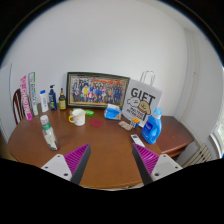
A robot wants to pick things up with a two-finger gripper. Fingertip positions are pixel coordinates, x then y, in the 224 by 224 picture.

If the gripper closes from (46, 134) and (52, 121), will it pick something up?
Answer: No

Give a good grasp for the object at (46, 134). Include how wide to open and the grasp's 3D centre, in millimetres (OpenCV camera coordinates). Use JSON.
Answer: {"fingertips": [[40, 126], [51, 122]], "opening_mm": 61, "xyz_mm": [-297, 57, 300]}

